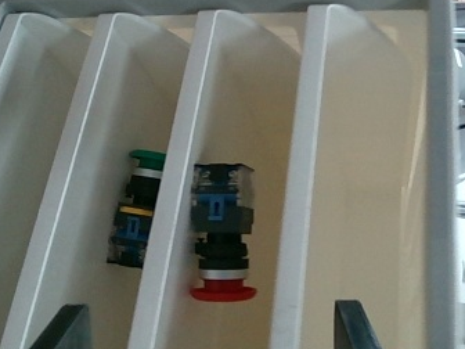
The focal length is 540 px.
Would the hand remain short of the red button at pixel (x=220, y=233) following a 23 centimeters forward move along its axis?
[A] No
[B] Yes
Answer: A
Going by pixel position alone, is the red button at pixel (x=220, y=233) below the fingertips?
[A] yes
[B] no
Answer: B
